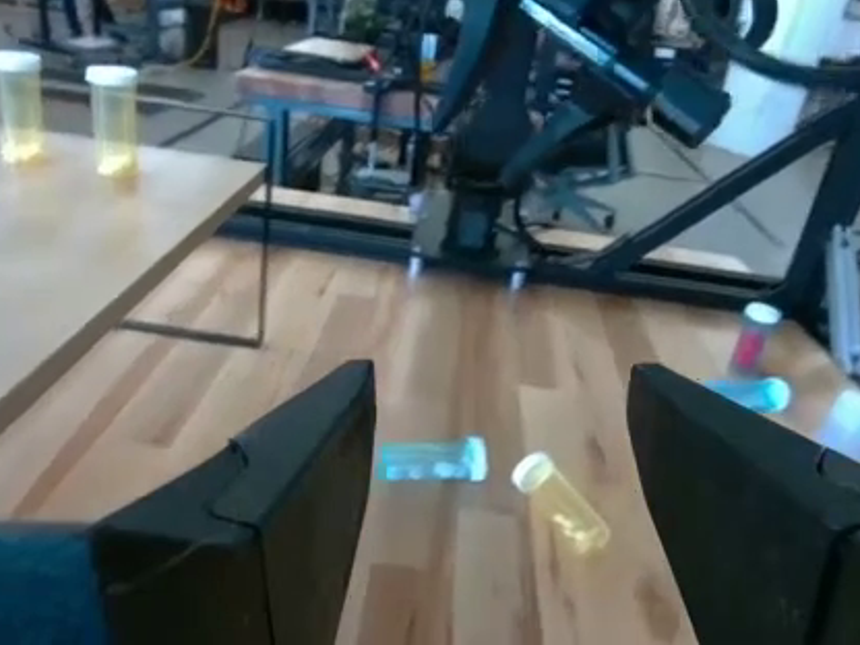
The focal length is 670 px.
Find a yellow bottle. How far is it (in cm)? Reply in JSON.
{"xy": [542, 482], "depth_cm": 41.7}
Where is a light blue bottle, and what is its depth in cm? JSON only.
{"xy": [414, 462], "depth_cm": 41.1}
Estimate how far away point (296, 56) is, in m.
1.854
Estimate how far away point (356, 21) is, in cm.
223.0
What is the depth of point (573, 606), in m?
0.343
